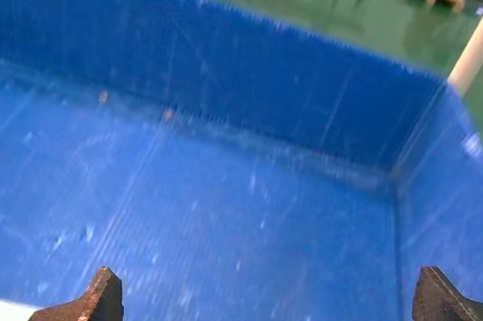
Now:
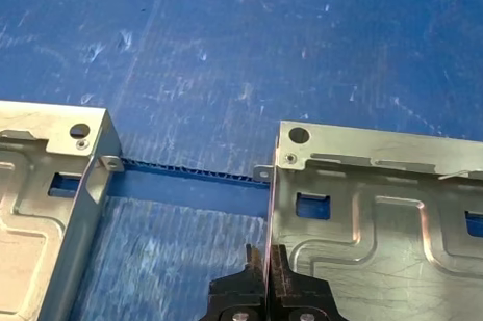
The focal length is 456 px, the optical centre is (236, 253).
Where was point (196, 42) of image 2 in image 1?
[149, 242]
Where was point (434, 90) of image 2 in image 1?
[340, 313]
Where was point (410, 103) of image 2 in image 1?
out of view
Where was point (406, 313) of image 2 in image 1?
out of view
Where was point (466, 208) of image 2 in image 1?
out of view
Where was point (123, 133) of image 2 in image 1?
out of view
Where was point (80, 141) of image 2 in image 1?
out of view
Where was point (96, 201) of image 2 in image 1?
out of view
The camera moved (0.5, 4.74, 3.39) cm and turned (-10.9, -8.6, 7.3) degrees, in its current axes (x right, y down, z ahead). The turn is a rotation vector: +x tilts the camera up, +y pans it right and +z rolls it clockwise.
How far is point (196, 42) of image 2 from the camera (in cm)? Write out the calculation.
Match in image 1: (149, 242)
Lens distortion: small
Without the rotation = (149, 242) rotated by (10.9, 8.6, -7.3) degrees = (211, 162)
Parallax in y = 162 - 42 = 120 px
Pixels from centre = 162 - 253 = -91 px
Depth = (focal length * move down - pixels from centre * move ahead) / parallax = (456 * 4.74 - (-91) * 3.39) / 120 = (2161.44 - (-308.49)) / 120 = 2469.93 / 120 = 20.6 cm
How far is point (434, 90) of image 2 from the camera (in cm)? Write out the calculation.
Match in image 1: (340, 313)
Lens distortion: small
Without the rotation = (340, 313) rotated by (10.9, 8.6, -7.3) degrees = (416, 208)
Parallax in y = 208 - 90 = 118 px
Pixels from centre = 208 - 253 = -45 px
Depth = (focal length * move down - pixels from centre * move ahead) / parallax = (456 * 4.74 - (-45) * 3.39) / 118 = (2161.44 - (-152.55)) / 118 = 2313.99 / 118 = 19.6 cm
